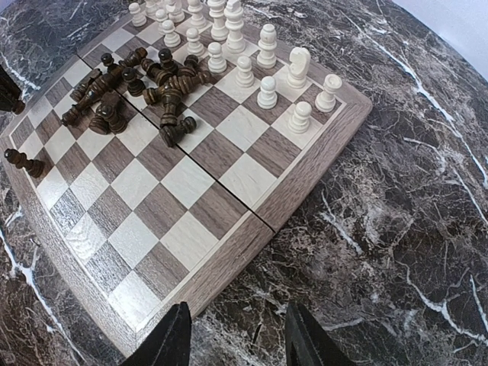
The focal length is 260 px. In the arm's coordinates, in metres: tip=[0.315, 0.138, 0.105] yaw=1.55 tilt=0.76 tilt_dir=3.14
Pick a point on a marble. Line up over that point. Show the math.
Marble: at (382, 252)
Going straight down, the gripper lands at: (240, 292)
Gap right in the image ≈ 0.117 m
Gap up in the image ≈ 0.024 m
Image right, in the arm's axes = (cos(yaw), sin(yaw)) = (cos(1.55), sin(1.55)) = (0.021, 1.000)
Image up, in the arm's axes = (-sin(yaw), cos(yaw)) = (-1.000, 0.021)
Move = gap right · image right + gap up · image up = 0.117 · (0.021, 1.000) + 0.024 · (-1.000, 0.021) = (-0.022, 0.118) m
New position = tip + move = (0.315, 0.138) + (-0.022, 0.118) = (0.293, 0.256) m
Distance to move = √((-0.022)² + 0.118²) = 0.120 m
Lined up already (within 0.02 m)? 0.120 ≥ 0.02, so no
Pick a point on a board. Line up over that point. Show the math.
Board: at (148, 226)
Going straight down, the gripper lands at: (240, 292)
Gap right in the image ≈ -0.065 m
Gap up in the image ≈ 0.047 m
Image right, in the arm's axes = (cos(yaw), sin(yaw)) = (cos(1.55), sin(1.55)) = (0.021, 1.000)
Image up, in the arm's axes = (-sin(yaw), cos(yaw)) = (-1.000, 0.021)
Move = gap right · image right + gap up · image up = -0.065 · (0.021, 1.000) + 0.047 · (-1.000, 0.021) = (-0.048, -0.064) m
New position = tip + move = (0.315, 0.138) + (-0.048, -0.064) = (0.267, 0.074) m
Distance to move = √((-0.048)² + (-0.064)²) = 0.080 m
Lined up already (within 0.02 m)? 0.080 ≥ 0.02, so no
